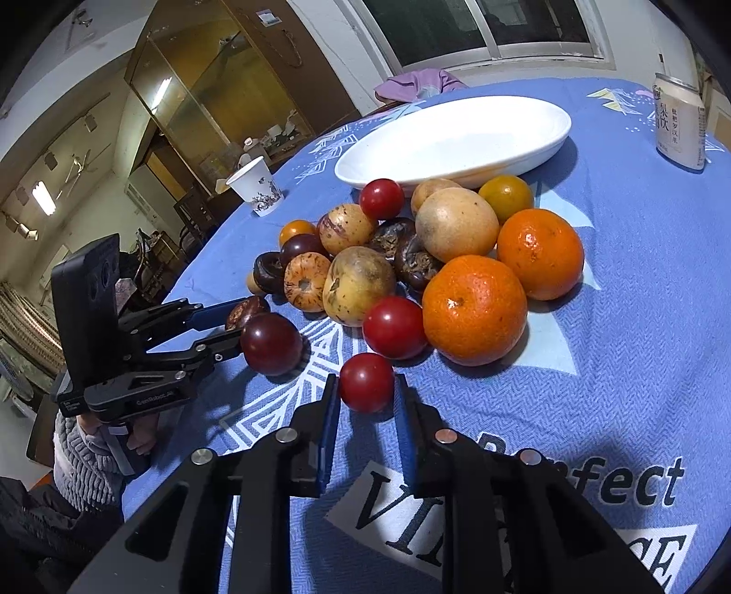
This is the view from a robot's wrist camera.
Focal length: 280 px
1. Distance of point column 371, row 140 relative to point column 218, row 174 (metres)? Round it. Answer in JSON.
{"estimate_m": 1.84}
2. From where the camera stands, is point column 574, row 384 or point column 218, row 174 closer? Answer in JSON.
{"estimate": "point column 574, row 384"}
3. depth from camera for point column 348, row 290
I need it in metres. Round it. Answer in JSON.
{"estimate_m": 0.15}
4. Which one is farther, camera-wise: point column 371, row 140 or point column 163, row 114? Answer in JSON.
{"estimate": "point column 163, row 114"}
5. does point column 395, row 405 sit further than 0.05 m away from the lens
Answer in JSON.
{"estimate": true}
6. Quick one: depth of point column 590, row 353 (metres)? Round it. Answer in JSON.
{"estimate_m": 0.10}
